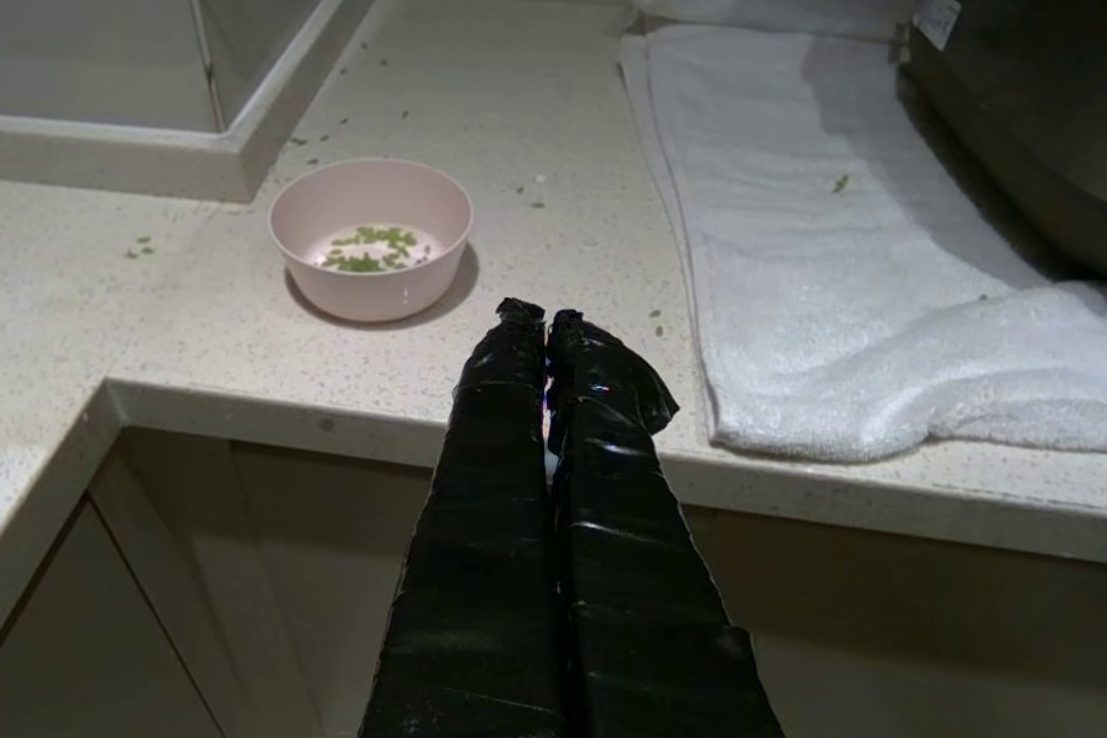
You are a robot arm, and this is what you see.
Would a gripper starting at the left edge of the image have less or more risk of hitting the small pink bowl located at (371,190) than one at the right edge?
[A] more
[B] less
A
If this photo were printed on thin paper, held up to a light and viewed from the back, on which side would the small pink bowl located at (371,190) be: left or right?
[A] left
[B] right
B
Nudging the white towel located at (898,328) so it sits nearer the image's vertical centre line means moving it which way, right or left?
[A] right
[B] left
B
